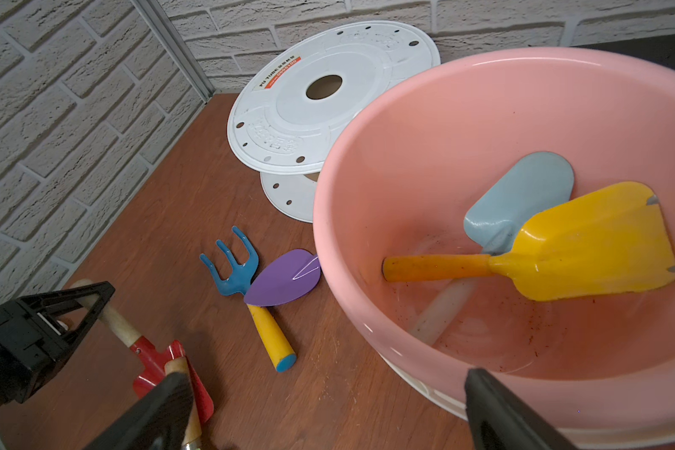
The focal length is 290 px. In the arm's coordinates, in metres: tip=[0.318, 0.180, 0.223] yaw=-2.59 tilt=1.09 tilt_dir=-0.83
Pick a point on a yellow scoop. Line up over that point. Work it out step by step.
Yellow scoop: at (588, 244)
Where the gripper would land: (406, 416)
Error right in the image ≈ 0.141 m
Error up in the image ≈ 0.084 m
Image right, in the arm's axes = (cos(yaw), sin(yaw)) = (cos(-2.59), sin(-2.59)) = (-0.852, -0.524)
Image up, in the arm's axes = (-sin(yaw), cos(yaw)) = (0.524, -0.852)
Move = error right × image right + error up × image up = 0.141 × (-0.852, -0.524) + 0.084 × (0.524, -0.852) = (-0.076, -0.145) m
New position = tip + move = (0.318, 0.180) + (-0.076, -0.145) = (0.242, 0.035) m
Distance to move = √((-0.076)² + (-0.145)²) = 0.164 m
Already lined up (within 0.02 m)? 0.164 ≥ 0.02, so no
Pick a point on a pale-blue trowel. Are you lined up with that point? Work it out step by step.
Pale-blue trowel: at (516, 199)
Where the gripper would land: (406, 416)
Error right in the image ≈ 0.123 m
Error up in the image ≈ 0.144 m
Image right, in the arm's axes = (cos(yaw), sin(yaw)) = (cos(-2.59), sin(-2.59)) = (-0.852, -0.524)
Image up, in the arm's axes = (-sin(yaw), cos(yaw)) = (0.524, -0.852)
Move = error right × image right + error up × image up = 0.123 × (-0.852, -0.524) + 0.144 × (0.524, -0.852) = (-0.029, -0.187) m
New position = tip + move = (0.318, 0.180) + (-0.029, -0.187) = (0.289, -0.007) m
Distance to move = √((-0.029)² + (-0.187)²) = 0.189 m
Lined up (within 0.02 m)? 0.189 ≥ 0.02, so no
